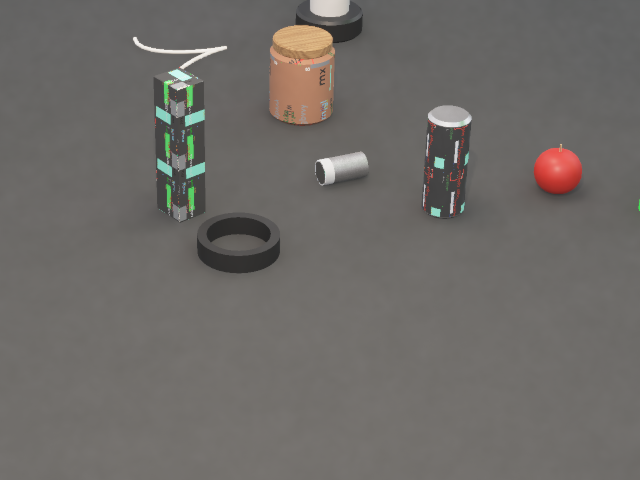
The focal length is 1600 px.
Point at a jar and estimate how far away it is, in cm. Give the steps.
Position in the image: (301, 75)
Opposite edges: (300, 125), (303, 25)
Apparent span = sqrt((303 - 300)^2 + (125 - 25)^2) = 100 px
Actual span ≈ 13.6 cm
Distance = focal length * actual span / apparent span = 1600 * 13.6 / 100 = 217.6 cm
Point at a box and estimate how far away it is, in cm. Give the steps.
Position in the image: (180, 144)
Opposite edges: (178, 68), (182, 221)
Apparent span = sqrt((182 - 178)^2 + (221 - 68)^2) = 153 px
Actual span ≈ 18.9 cm
Distance = focal length * actual span / apparent span = 1600 * 18.9 / 153 = 197.6 cm
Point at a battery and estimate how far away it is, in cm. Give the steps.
Position in the image: (341, 168)
Opposite edges: (316, 173), (367, 163)
Apparent span = sqrt((367 - 316)^2 + (173 - 163)^2) = 52 px
Actual span ≈ 6.7 cm
Distance = focal length * actual span / apparent span = 1600 * 6.7 / 52 = 206.2 cm
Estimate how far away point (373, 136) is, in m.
2.164
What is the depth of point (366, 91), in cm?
227.9
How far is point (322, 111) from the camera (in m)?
2.178
